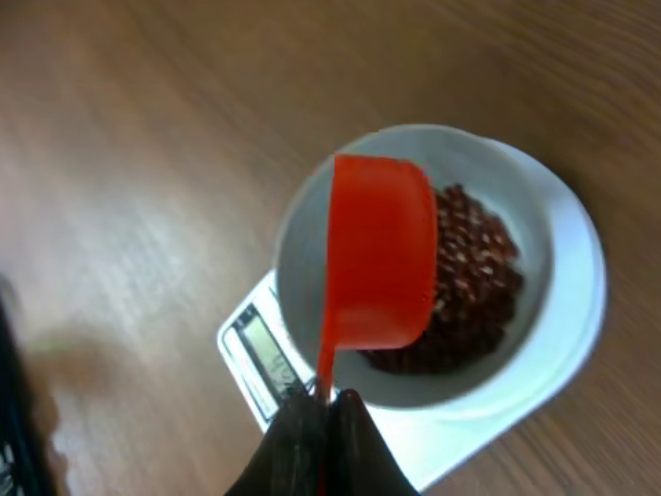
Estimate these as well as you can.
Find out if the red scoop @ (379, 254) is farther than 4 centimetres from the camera yep
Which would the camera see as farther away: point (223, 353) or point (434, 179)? point (223, 353)
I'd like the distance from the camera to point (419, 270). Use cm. 10.2
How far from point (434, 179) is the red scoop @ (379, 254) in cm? 13.2
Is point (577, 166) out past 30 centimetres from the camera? nope
